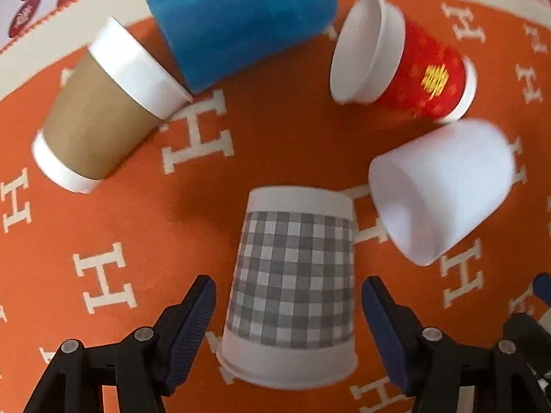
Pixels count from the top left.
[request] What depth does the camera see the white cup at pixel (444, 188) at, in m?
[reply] Roughly 0.124 metres
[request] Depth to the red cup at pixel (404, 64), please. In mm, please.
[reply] Roughly 120 millimetres
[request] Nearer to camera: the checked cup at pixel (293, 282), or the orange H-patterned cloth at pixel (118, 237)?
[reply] The checked cup
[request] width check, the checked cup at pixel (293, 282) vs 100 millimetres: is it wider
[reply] Nope
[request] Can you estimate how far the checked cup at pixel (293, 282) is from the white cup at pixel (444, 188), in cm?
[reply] Roughly 8.8 centimetres
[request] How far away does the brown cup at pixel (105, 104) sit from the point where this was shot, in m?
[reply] Roughly 0.106 metres
